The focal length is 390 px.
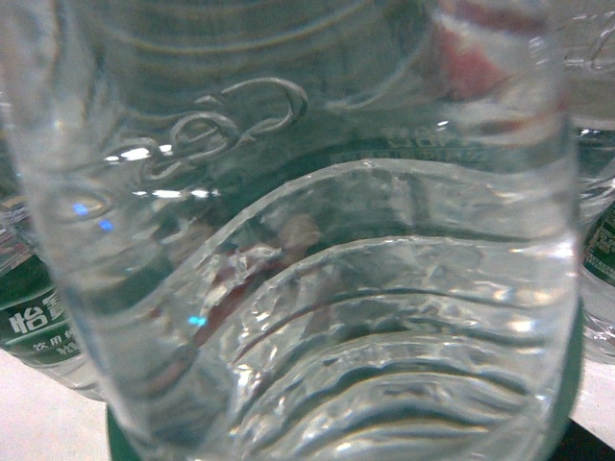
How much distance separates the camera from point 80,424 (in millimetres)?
216

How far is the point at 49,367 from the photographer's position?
6.54 inches

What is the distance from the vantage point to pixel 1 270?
5.11 inches

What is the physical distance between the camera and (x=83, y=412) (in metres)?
0.22

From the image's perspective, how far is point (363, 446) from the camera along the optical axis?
8.3cm

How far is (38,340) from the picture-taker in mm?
151
